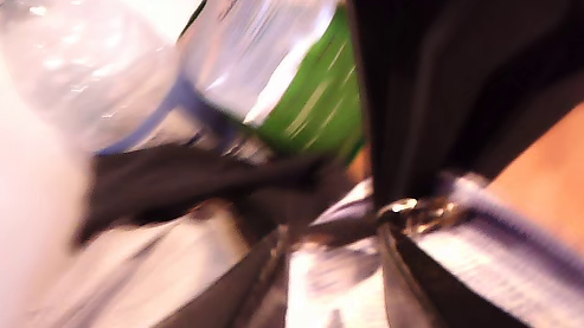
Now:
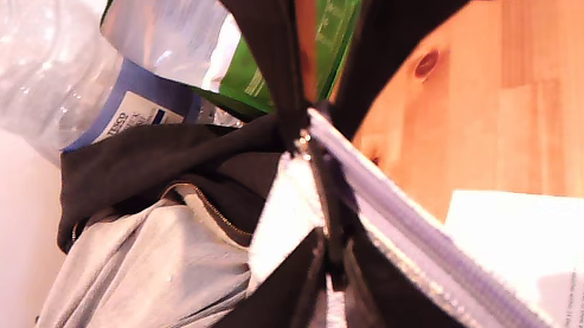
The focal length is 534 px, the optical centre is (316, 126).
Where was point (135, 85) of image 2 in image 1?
[181, 105]
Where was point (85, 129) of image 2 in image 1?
[123, 137]
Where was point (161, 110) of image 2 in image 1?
[198, 134]
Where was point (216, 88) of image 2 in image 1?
[258, 123]
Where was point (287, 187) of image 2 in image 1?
moved
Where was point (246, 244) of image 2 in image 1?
hidden
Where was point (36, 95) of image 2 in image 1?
[86, 95]
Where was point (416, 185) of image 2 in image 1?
hidden
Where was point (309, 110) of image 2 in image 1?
moved
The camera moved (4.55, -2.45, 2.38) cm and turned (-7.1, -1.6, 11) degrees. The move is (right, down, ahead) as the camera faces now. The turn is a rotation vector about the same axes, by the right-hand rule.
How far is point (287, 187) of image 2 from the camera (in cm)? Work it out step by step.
Same point in image 1: it moved, so can't triangulate
Estimated depth ≈ 15.9 cm
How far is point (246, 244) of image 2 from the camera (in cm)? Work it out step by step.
Same point in image 1: hidden, so can't triangulate
Estimated depth ≈ 46.1 cm
